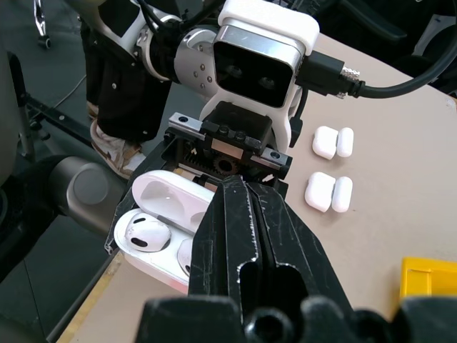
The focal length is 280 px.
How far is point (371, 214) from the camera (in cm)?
37.2
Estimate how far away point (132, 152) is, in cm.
90.7
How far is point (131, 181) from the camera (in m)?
0.131
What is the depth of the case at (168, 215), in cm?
11.0
